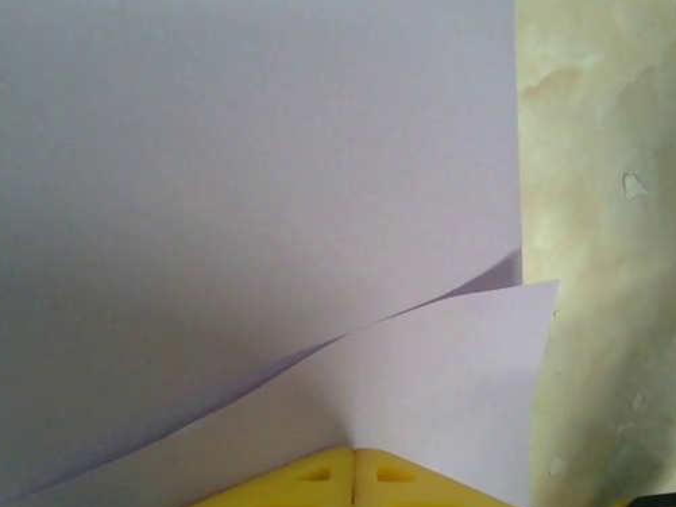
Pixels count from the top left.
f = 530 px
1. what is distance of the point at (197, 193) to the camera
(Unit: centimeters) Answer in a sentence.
The depth of the point at (197, 193) is 7.0 centimetres.
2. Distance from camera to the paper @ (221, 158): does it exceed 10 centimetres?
no
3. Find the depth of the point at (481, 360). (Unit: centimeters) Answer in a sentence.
The estimated depth of the point at (481, 360) from the camera is 11.1 centimetres.
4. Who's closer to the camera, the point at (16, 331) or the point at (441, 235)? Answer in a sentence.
Of the point at (16, 331) and the point at (441, 235), nearest the camera position is the point at (16, 331).
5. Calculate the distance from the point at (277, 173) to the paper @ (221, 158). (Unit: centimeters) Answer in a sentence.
The Euclidean distance from the point at (277, 173) to the paper @ (221, 158) measures 0.9 centimetres.
